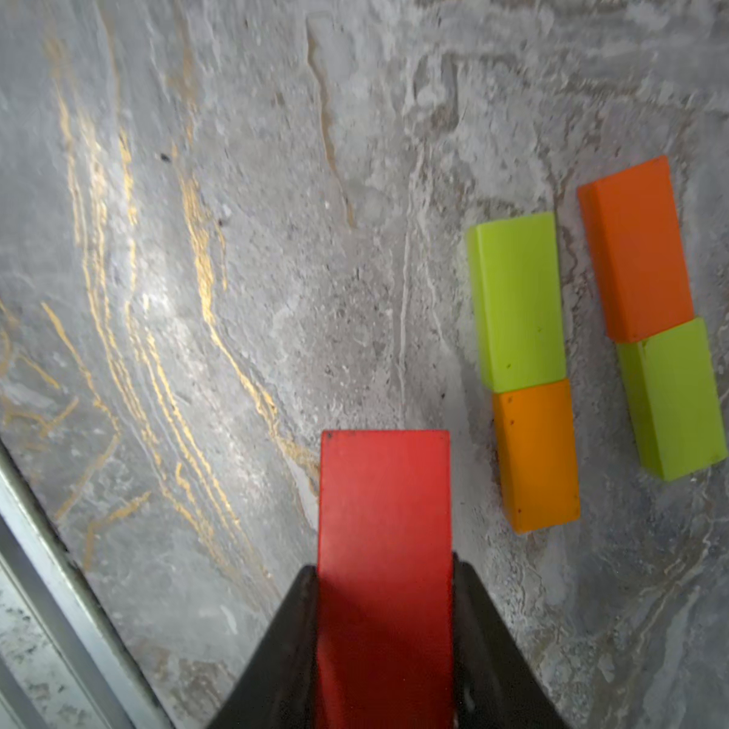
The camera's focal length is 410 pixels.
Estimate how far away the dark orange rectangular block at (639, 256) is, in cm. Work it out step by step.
True size ≈ 6.0 cm
Edges: (621, 172), (656, 333)
Size in pixels = sqrt((656 - 621)^2 + (333 - 172)^2) = 165 px
Distance = focal length * true size / size in pixels = 410 * 6.0 / 165 = 14.9 cm
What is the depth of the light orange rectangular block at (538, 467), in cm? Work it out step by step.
True size ≈ 5.7 cm
Edges: (530, 388), (545, 527)
Size in pixels = sqrt((545 - 530)^2 + (527 - 388)^2) = 140 px
Distance = focal length * true size / size in pixels = 410 * 5.7 / 140 = 16.7 cm
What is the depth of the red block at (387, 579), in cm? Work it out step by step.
True size ≈ 2.5 cm
Edges: (319, 579), (451, 579)
Size in pixels = 451 - 319 = 132 px
Distance = focal length * true size / size in pixels = 410 * 2.5 / 132 = 7.8 cm
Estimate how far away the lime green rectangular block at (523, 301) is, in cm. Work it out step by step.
True size ≈ 3.3 cm
Edges: (474, 307), (560, 298)
Size in pixels = sqrt((560 - 474)^2 + (307 - 298)^2) = 86 px
Distance = focal length * true size / size in pixels = 410 * 3.3 / 86 = 15.7 cm
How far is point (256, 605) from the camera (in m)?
0.175
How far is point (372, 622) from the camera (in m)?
0.076
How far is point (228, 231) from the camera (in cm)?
15.0
